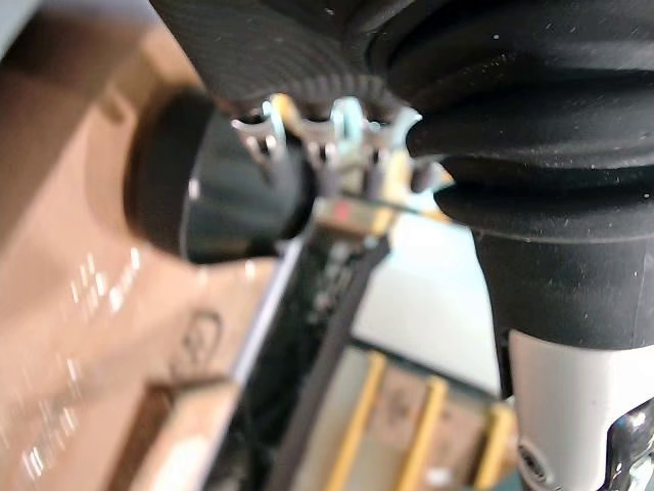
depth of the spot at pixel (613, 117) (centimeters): 5
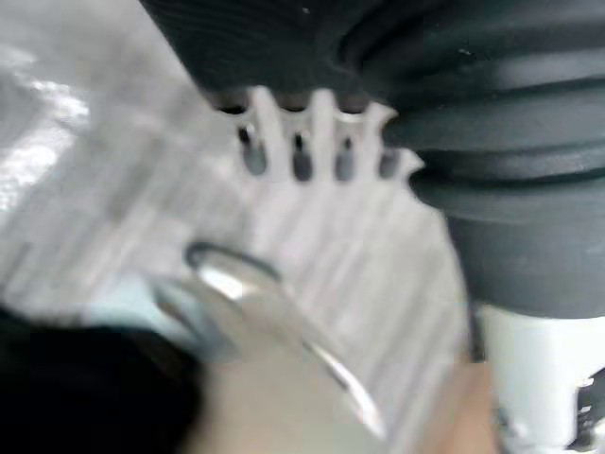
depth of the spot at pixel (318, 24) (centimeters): 6
